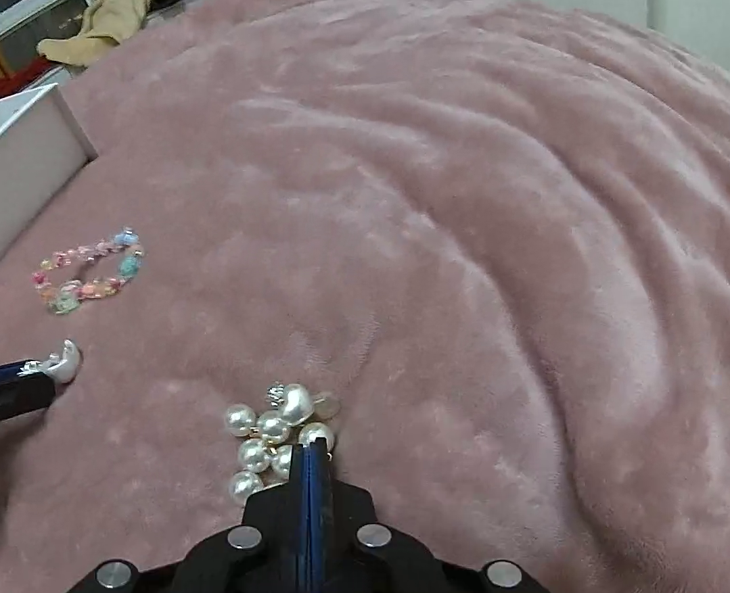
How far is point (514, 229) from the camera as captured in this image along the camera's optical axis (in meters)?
0.163

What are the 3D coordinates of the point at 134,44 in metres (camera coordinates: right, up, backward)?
(-0.359, 0.439, -0.524)

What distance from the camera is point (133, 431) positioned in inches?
5.29

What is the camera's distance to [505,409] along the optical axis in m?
0.121

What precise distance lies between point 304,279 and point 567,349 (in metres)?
0.103

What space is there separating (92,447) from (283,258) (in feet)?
0.376

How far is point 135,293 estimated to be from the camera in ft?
0.621

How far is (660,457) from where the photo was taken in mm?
94

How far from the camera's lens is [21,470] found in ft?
0.421

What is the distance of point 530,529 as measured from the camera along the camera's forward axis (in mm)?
97

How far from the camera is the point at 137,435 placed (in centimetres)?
13.3

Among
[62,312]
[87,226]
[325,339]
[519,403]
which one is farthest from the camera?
[87,226]

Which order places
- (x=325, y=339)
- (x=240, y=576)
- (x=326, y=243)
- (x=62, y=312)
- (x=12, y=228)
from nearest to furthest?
(x=240, y=576) → (x=325, y=339) → (x=326, y=243) → (x=62, y=312) → (x=12, y=228)

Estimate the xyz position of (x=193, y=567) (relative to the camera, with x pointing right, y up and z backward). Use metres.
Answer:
(-0.030, -0.048, -0.058)

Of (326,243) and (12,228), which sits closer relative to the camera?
(326,243)

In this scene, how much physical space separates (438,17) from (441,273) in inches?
15.62

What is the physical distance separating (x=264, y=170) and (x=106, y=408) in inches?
6.23

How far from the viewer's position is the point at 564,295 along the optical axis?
138 mm

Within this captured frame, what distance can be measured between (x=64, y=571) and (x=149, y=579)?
8.9 centimetres

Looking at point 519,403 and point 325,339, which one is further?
point 325,339

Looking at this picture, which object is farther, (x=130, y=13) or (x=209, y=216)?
(x=130, y=13)

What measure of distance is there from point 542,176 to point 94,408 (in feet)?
0.751

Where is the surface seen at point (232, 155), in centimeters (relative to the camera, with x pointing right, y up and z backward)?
(-8.6, 9.7, -25.8)
